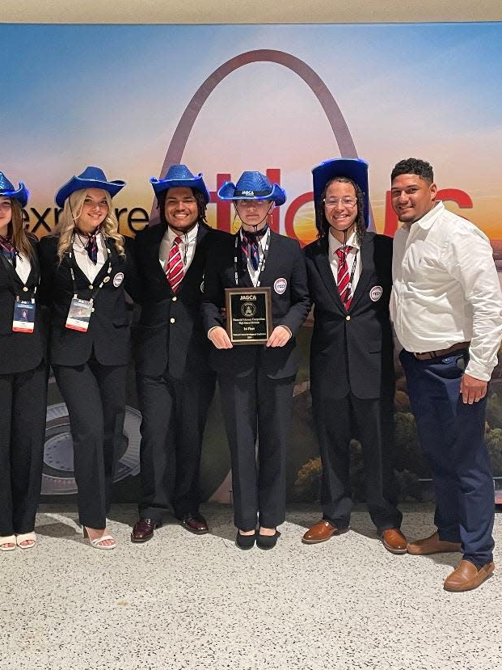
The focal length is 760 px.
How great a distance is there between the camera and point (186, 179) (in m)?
3.62

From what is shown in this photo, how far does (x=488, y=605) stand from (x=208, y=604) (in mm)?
1192

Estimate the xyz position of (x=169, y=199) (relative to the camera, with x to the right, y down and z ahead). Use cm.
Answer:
(-40, -66, 369)

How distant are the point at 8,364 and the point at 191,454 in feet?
3.36

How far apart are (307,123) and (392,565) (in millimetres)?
2262

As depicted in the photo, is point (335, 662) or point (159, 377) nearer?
point (335, 662)

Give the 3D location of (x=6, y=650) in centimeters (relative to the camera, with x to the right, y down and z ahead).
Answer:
(-94, 121, 286)

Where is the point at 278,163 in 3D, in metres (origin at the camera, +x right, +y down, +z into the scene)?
(0.14, -0.90, 4.03)

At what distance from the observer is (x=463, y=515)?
3.50 metres

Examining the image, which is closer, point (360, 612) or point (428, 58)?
point (360, 612)

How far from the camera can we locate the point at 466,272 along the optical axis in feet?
10.9

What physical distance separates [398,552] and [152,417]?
1.38 m

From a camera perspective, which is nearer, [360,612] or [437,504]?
[360,612]

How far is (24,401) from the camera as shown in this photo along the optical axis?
3.69 metres

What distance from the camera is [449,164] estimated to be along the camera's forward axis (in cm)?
404

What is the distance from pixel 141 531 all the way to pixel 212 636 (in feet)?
3.18

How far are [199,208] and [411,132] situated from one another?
3.88 feet

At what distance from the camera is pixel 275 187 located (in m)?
3.59

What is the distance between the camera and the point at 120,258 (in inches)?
146

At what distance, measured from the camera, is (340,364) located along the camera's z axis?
3.64m

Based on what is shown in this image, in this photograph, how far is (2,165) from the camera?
3967 millimetres
